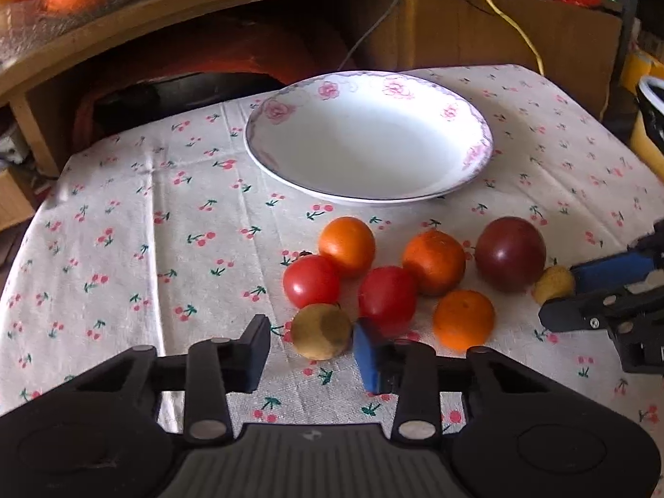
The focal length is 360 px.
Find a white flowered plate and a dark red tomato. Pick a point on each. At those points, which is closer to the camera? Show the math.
White flowered plate: pixel (350, 137), depth ~ 28.2 cm
Dark red tomato: pixel (310, 279), depth ~ 17.3 cm
Depths: 17.3 < 28.2
Answer: dark red tomato
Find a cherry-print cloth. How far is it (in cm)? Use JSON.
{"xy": [161, 238], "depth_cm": 22.8}
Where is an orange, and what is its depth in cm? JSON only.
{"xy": [464, 315], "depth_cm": 15.3}
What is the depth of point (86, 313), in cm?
18.7
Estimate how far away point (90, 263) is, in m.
0.215
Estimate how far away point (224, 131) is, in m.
0.308
